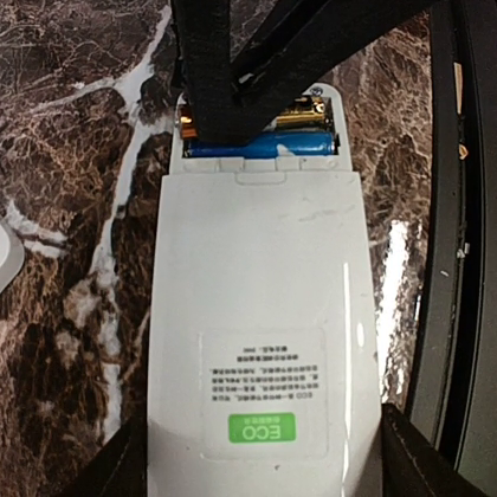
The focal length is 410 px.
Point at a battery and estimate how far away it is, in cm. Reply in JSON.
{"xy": [271, 144], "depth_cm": 11.4}
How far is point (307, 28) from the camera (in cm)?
8.5
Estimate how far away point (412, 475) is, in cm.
6.6
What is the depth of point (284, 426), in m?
0.081
